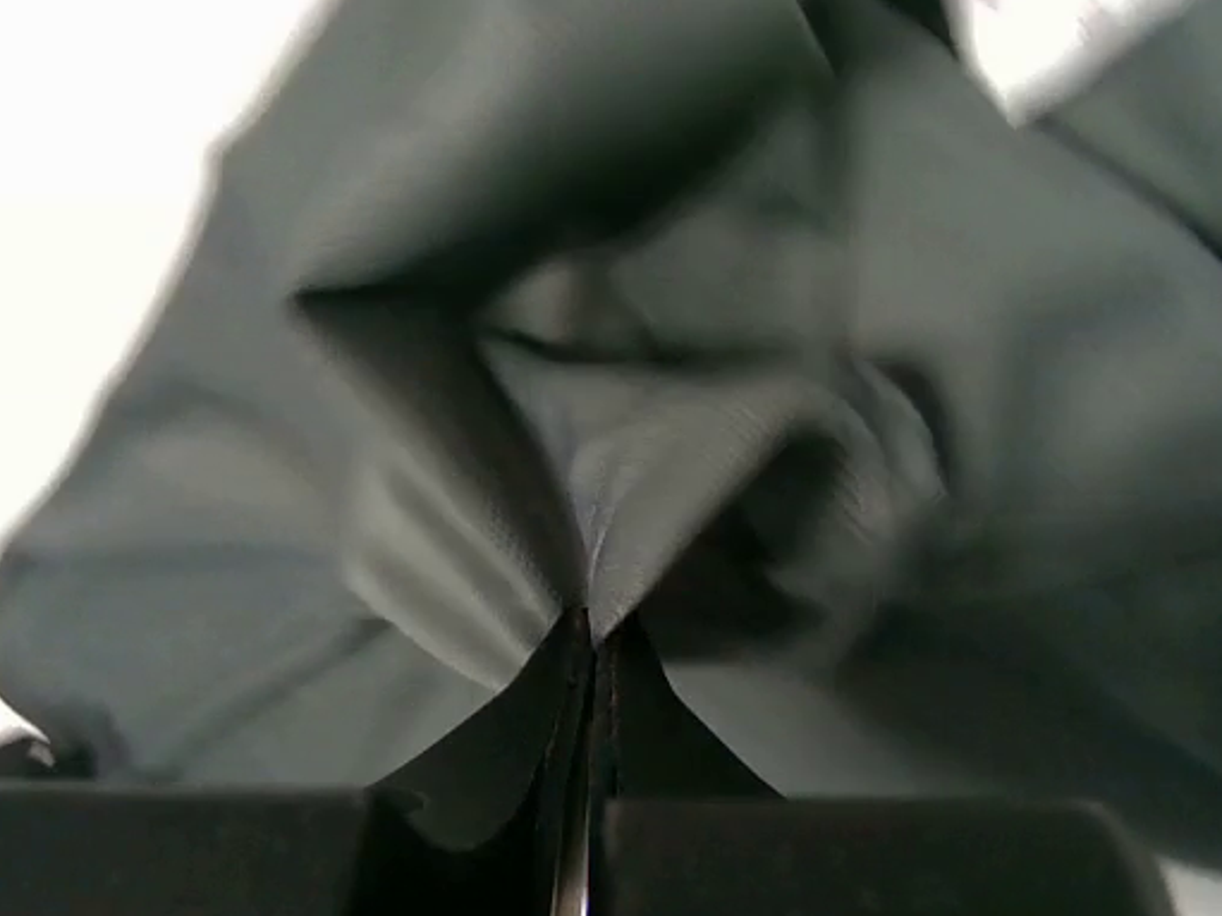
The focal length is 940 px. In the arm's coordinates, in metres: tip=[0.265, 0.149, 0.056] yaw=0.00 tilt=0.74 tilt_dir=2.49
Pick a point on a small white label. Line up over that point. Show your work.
Small white label: pixel (1043, 10)
Spot straight below the gripper: (720, 550)
Gap right in the picture ≈ 0.041 m
Gap up in the picture ≈ 0.088 m
Picture right, in the arm's axes = (cos(yaw), sin(yaw)) = (cos(0.00), sin(0.00)) = (1.000, 0.000)
Picture up, in the arm's axes = (-sin(yaw), cos(yaw)) = (0.000, 1.000)
Move = gap right * picture right + gap up * picture up = 0.041 * (1.000, 0.000) + 0.088 * (0.000, 1.000) = (0.041, 0.088) m
Target = tip + move = (0.265, 0.149) + (0.041, 0.088) = (0.306, 0.237) m
Distance to move = sqrt(0.041^2 + 0.088^2) = 0.097 m
Lined up already (within 0.02 m)? 0.097 >= 0.02, so no
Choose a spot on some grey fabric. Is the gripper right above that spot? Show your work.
Grey fabric: pixel (630, 276)
Spot straight below the gripper: (720, 550)
Gap right in the picture ≈ -0.029 m
Gap up in the picture ≈ 0.044 m
Picture right, in the arm's axes = (cos(yaw), sin(yaw)) = (cos(0.00), sin(0.00)) = (1.000, 0.000)
Picture up, in the arm's axes = (-sin(yaw), cos(yaw)) = (0.000, 1.000)
Move = gap right * picture right + gap up * picture up = -0.029 * (1.000, 0.000) + 0.044 * (0.000, 1.000) = (-0.029, 0.044) m
Target = tip + move = (0.265, 0.149) + (-0.029, 0.044) = (0.236, 0.193) m
Distance to move = sqrt((-0.029)^2 + 0.044^2) = 0.053 m
Lined up (within 0.02 m)? 0.053 >= 0.02, so no
